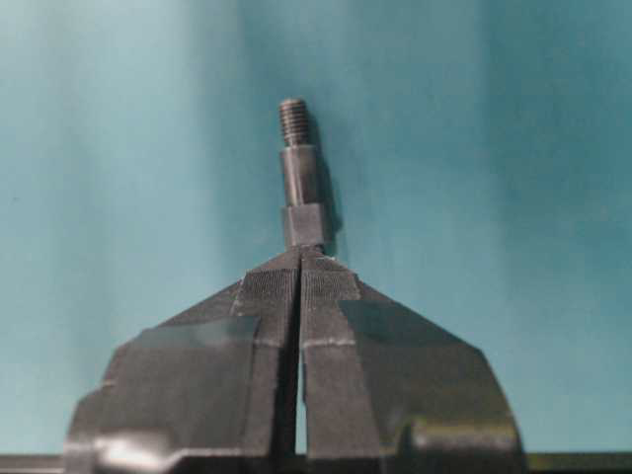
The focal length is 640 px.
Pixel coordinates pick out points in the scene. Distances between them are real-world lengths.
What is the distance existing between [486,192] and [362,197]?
0.050 metres

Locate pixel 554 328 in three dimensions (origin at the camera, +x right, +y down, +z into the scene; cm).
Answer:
(10.2, 3.5, 27.0)

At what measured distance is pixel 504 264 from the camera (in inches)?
10.51

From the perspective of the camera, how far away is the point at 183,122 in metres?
0.258

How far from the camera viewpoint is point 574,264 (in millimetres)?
267

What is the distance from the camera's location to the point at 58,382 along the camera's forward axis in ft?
0.882

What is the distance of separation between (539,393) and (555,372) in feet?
0.036

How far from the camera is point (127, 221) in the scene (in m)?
0.262

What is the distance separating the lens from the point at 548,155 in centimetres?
26.1

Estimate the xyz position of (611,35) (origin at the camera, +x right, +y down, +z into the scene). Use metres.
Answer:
(0.120, -0.085, 0.257)

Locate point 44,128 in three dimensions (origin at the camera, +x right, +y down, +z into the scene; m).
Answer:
(-0.107, -0.047, 0.258)

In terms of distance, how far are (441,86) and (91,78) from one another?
14.0cm

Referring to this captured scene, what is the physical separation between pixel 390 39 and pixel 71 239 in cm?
15.2

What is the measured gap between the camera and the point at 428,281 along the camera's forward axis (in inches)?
10.48

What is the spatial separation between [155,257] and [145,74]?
7.4 cm

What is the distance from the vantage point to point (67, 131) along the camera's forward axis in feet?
0.848

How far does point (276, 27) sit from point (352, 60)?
3.3 centimetres

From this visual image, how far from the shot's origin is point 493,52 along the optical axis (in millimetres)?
257
